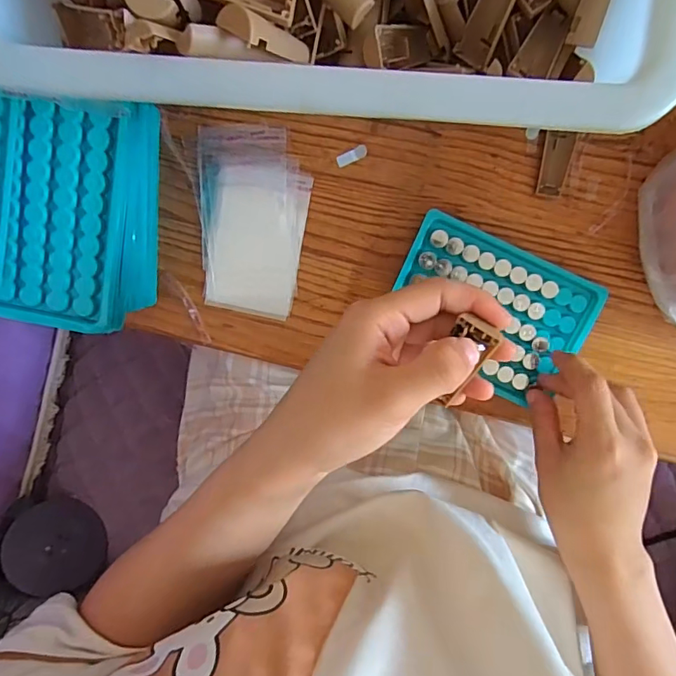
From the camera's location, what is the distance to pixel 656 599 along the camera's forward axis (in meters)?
0.281

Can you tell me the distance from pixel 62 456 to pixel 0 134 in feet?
1.090

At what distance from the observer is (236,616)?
217mm

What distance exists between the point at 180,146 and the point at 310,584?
0.933ft

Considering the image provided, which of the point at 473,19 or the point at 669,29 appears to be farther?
the point at 473,19

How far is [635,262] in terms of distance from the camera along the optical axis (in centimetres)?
32.3

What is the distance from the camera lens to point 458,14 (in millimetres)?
252

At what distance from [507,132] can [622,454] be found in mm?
213

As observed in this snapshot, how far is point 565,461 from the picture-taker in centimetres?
28.5

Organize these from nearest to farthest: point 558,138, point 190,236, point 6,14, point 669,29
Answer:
point 669,29
point 6,14
point 558,138
point 190,236

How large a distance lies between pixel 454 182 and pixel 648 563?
0.267 m

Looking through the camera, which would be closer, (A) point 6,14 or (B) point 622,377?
(A) point 6,14

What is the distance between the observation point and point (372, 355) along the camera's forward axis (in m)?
0.212

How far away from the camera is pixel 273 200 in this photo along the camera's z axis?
0.342 metres

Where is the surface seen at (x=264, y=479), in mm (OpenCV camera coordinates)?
(-32, 63, 220)

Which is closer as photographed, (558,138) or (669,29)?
(669,29)

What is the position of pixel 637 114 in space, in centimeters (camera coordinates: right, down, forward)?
(12.9, -9.6, 20.6)

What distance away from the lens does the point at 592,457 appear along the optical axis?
10.47 inches

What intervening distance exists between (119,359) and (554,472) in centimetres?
38.5

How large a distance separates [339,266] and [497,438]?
0.175m

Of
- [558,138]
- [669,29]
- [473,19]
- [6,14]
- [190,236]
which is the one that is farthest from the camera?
[190,236]

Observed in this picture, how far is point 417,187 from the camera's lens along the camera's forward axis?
0.334 metres

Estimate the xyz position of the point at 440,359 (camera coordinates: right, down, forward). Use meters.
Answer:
(0.042, 0.009, 0.199)
